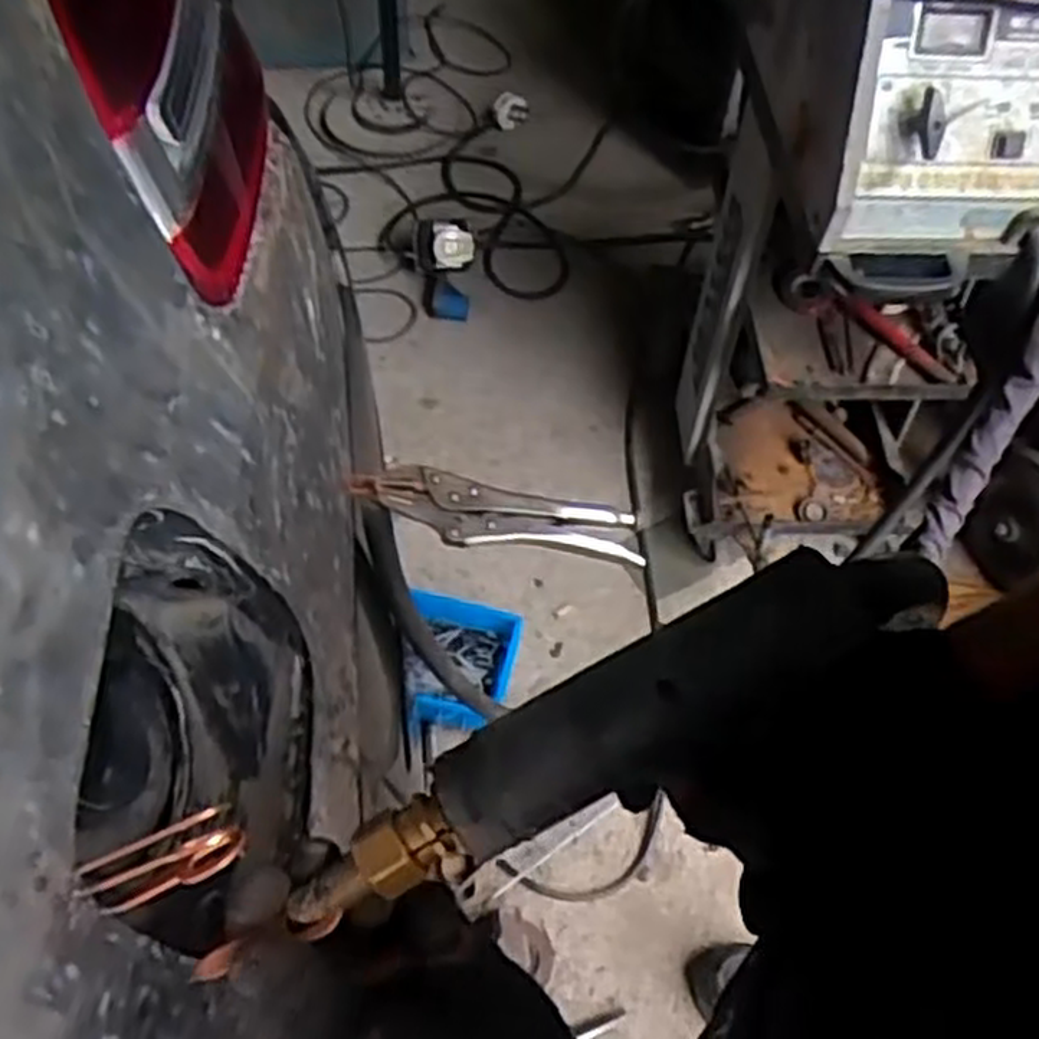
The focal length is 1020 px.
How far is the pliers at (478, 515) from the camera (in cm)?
75.4
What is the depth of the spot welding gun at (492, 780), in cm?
35.7
